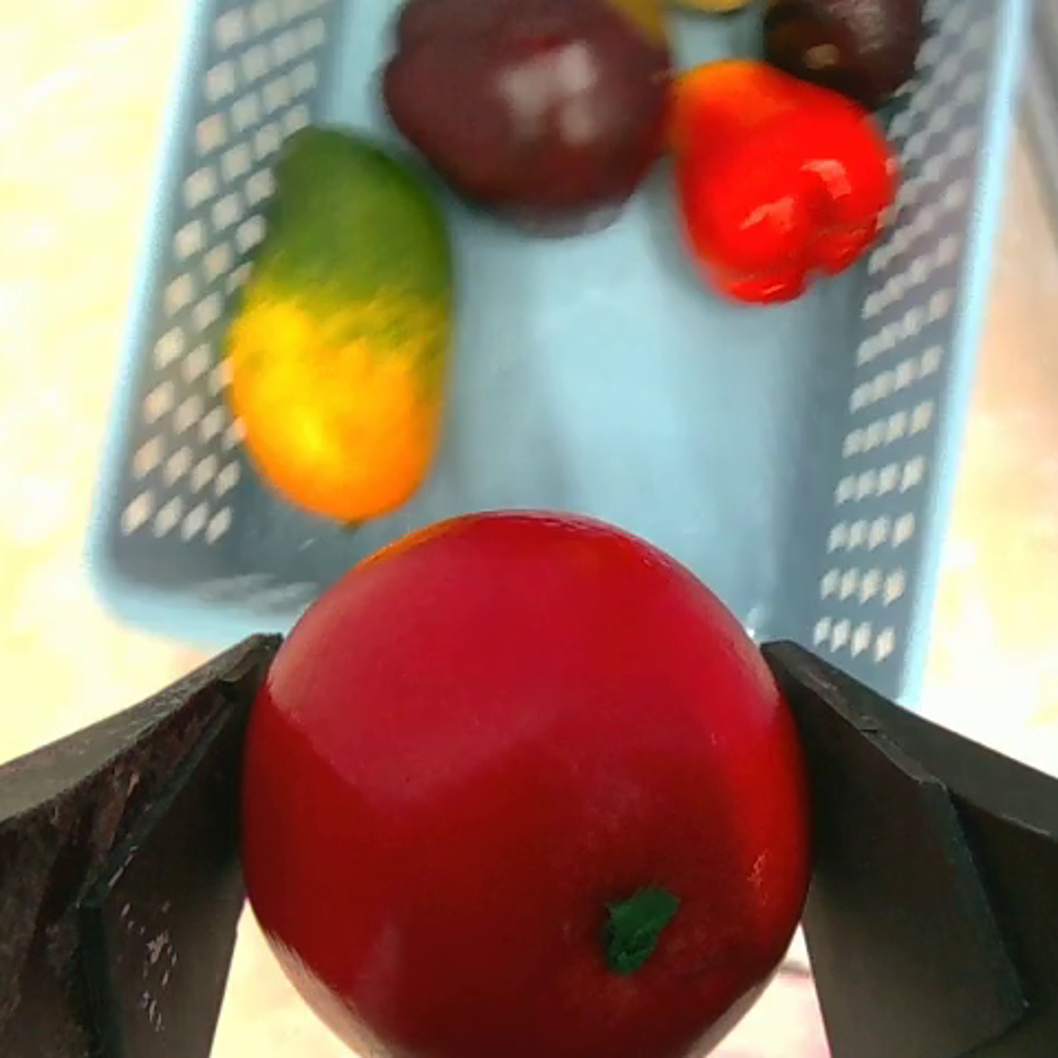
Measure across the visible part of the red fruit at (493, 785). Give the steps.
Physical span ~ 6.9 cm
Edges: (245, 785), (803, 785)
Span in the image = 803 - 245 = 558 px
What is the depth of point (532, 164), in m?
0.244
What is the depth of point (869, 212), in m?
0.253
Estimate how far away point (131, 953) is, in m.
0.090
